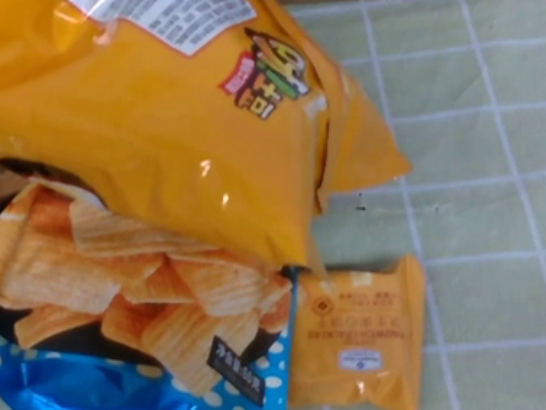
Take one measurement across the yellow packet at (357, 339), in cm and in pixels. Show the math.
True size ≈ 5.0 cm
Edge pixels: (353, 403), (363, 271)
Size in the image = √((363 − 353)² + (403 − 271)²) = 132 px
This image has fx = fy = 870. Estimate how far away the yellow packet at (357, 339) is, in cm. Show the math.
Distance = focal length × true size / size in the image = 870 × 5.0 / 132 = 33.0 cm
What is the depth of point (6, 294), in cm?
30.5
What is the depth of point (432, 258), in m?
0.37
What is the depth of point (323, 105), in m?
0.28
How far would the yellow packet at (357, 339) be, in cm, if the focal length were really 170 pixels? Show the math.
Distance = focal length × true size / size in the image = 170 × 5.0 / 132 = 6.4 cm
